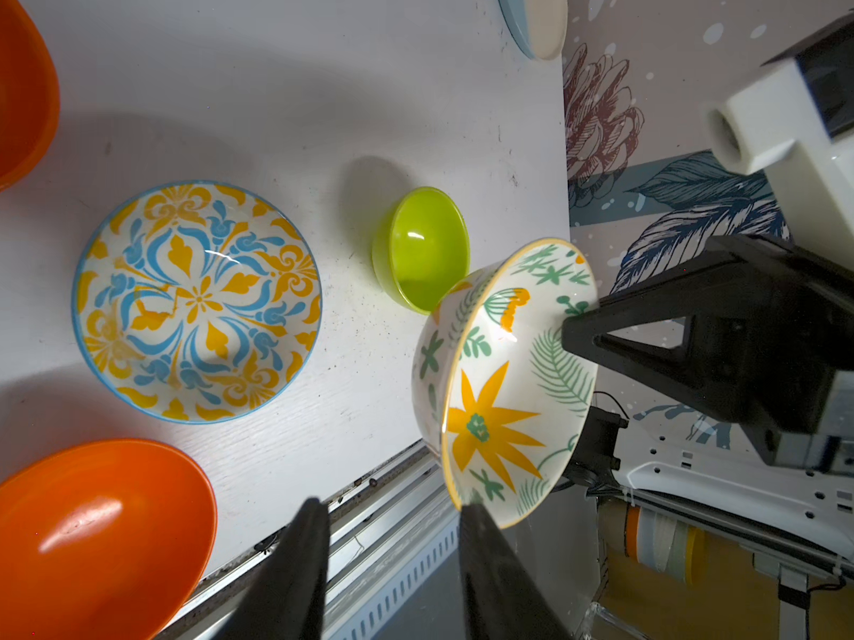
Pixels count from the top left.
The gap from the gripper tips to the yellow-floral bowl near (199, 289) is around 19.6 centimetres.
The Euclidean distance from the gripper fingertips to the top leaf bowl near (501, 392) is 12.2 centimetres.
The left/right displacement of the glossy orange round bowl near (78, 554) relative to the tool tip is 18.0 centimetres left.
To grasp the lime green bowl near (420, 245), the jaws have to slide right.
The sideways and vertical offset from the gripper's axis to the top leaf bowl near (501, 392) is 5.8 centimetres right and 4.0 centimetres down.
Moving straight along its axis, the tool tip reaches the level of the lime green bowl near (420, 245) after 30.0 centimetres.
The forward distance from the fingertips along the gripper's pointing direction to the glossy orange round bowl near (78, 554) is 6.1 centimetres.
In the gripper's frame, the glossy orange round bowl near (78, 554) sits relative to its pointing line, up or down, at 11.7 centimetres down.
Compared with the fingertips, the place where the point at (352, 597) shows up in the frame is lower.
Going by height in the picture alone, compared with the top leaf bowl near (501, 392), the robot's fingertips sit lower.
